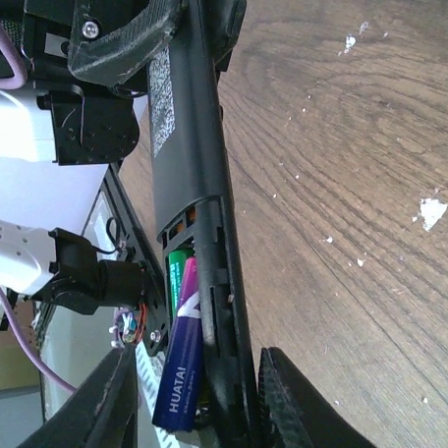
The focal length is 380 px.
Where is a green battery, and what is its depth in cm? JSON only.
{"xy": [177, 258], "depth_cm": 11.4}
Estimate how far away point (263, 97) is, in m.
0.395
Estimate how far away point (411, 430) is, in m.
0.231
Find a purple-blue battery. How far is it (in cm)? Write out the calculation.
Location: (177, 398)
Edges: (171, 432), (198, 280)
Size in pixels = √((198 - 171)² + (432 - 280)²) = 154 px
True size ≈ 3.7 cm
Distance from the camera = focal length · true size / size in pixels = 380 · 3.7 / 154 = 9.1 cm
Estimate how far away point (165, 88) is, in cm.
12.6
